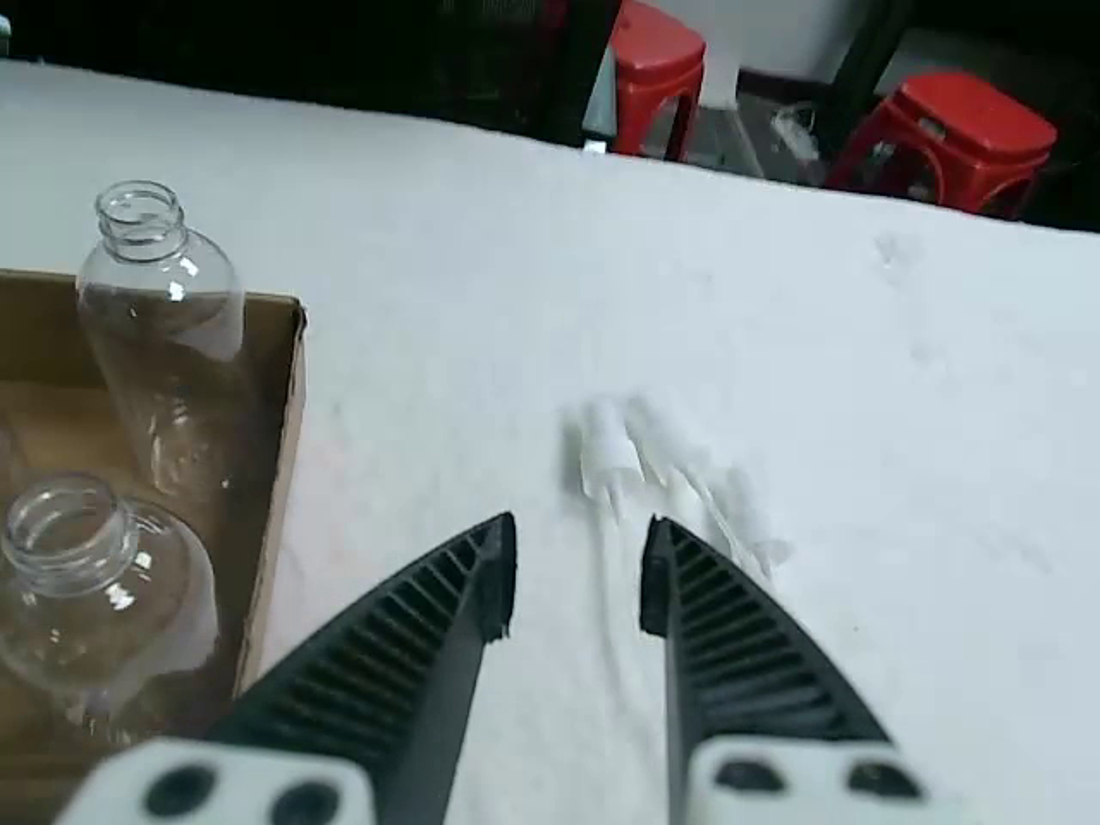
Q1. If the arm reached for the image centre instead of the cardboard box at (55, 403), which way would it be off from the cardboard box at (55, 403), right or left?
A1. right

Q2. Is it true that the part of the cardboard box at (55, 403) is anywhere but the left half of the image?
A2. no

